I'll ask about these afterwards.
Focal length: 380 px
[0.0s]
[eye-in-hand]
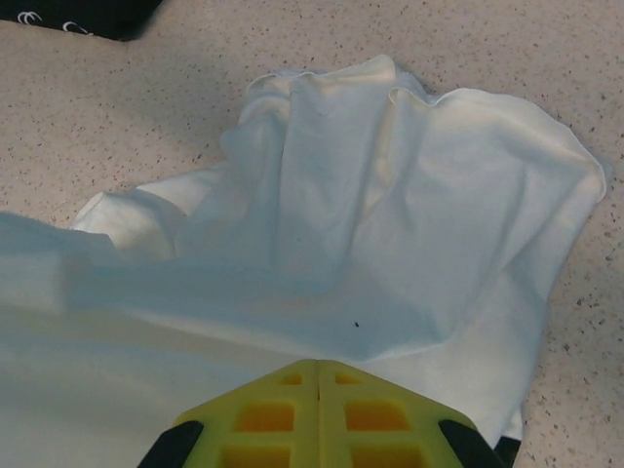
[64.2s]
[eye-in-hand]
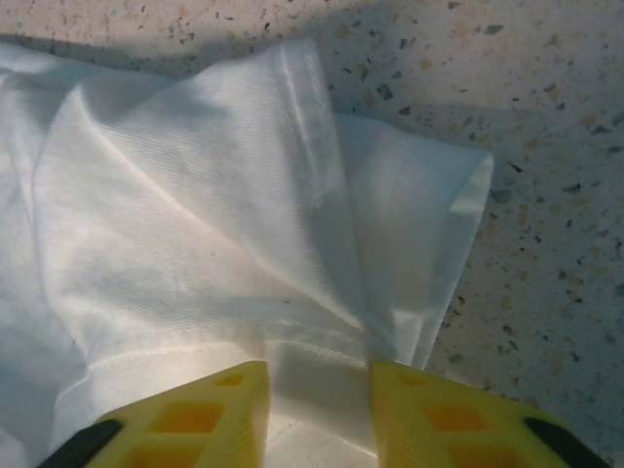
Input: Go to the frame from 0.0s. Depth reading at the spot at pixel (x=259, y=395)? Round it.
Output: The z-distance from the camera to the spot at pixel (x=259, y=395) is 7 centimeters.
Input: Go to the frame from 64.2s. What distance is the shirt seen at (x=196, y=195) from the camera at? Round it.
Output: The z-distance from the camera to the shirt seen at (x=196, y=195) is 9 centimeters.
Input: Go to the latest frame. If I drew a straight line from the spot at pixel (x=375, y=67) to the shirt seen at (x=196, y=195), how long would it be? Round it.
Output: Measured in 3D, the distance from the spot at pixel (x=375, y=67) to the shirt seen at (x=196, y=195) is 6 centimeters.
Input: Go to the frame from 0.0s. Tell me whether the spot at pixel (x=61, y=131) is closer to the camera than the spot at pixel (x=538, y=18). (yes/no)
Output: No
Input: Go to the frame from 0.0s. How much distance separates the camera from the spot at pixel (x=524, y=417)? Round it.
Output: The spot at pixel (x=524, y=417) lies at roughly 23 centimeters from the camera.
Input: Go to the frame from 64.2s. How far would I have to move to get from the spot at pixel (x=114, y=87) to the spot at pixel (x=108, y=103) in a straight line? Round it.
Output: The estimated distance from the spot at pixel (x=108, y=103) to the spot at pixel (x=114, y=87) is 1 centimeter.
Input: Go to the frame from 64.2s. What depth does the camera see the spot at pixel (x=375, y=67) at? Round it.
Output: The scene depth at the spot at pixel (x=375, y=67) is 10 centimeters.
